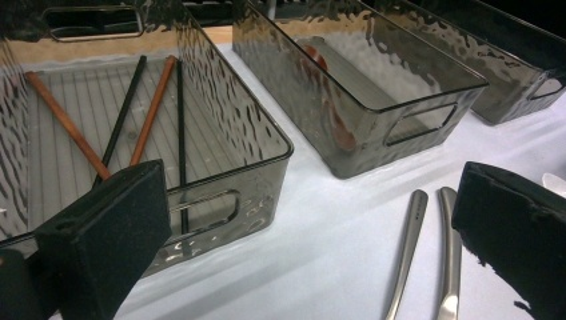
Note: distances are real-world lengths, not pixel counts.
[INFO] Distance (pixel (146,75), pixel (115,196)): 29.9 centimeters.
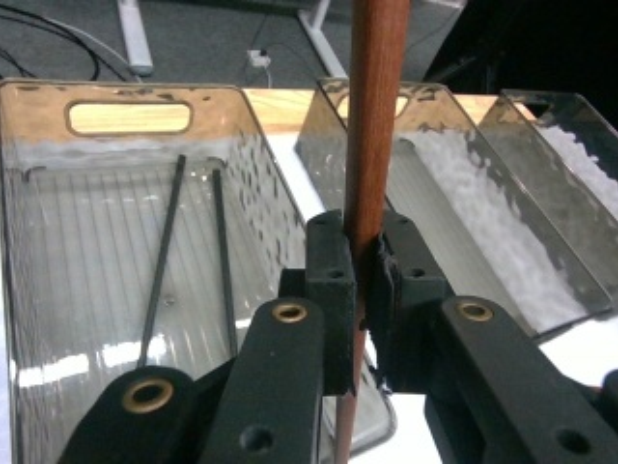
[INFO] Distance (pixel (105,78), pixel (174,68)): 22.4 centimeters.
